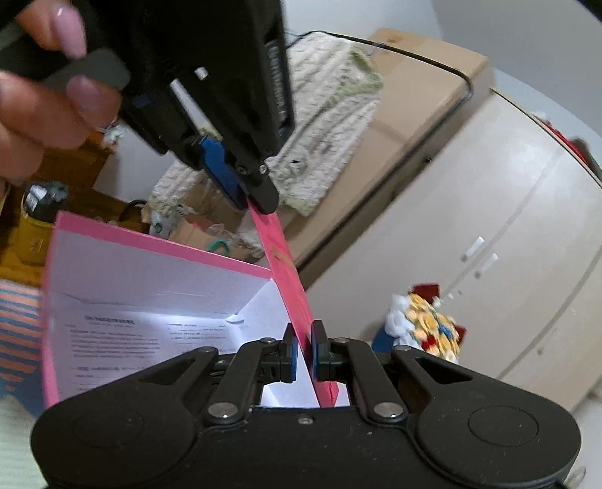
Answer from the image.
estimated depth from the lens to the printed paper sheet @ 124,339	239 millimetres
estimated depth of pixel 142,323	275 millimetres
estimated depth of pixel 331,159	1028 millimetres
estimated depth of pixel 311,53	731 millimetres
